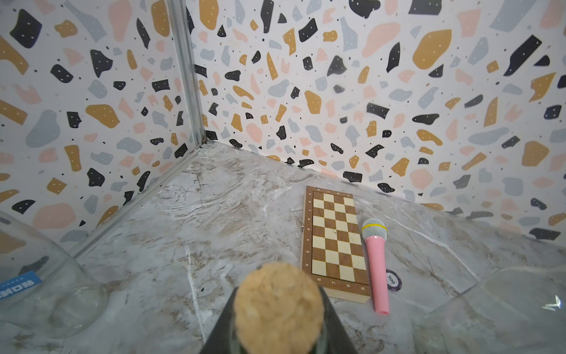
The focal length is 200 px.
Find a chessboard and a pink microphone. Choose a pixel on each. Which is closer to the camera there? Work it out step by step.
Chessboard: pixel (333, 260), depth ≈ 37.4 cm
Pink microphone: pixel (374, 230), depth ≈ 41.5 cm
Comparison: 37.4 < 41.5
Closer to the camera: chessboard
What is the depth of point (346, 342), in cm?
6.1
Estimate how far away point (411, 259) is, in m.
0.43
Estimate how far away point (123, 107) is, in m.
0.45
